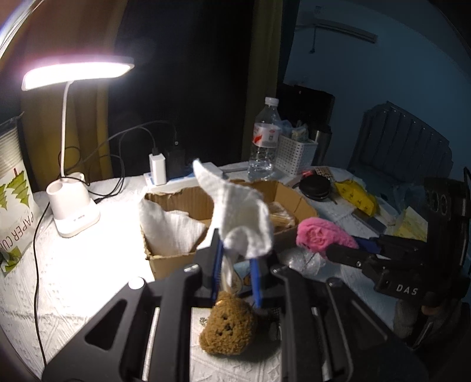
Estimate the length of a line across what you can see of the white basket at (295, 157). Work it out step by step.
Real size ≈ 10.3 cm
Opposite edges: (292, 175), (298, 141)
Size in pixels = √((298 - 292)² + (175 - 141)²) = 35 px
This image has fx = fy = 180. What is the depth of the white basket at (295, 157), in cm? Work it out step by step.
Depth = focal length · real size / size in pixels = 180 · 10.3 / 35 = 53.0 cm
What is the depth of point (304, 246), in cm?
17.4
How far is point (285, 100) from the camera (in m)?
1.568
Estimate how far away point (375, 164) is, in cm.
163.6
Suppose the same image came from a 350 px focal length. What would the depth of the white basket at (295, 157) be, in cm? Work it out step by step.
Depth = focal length · real size / size in pixels = 350 · 10.3 / 35 = 103.0 cm
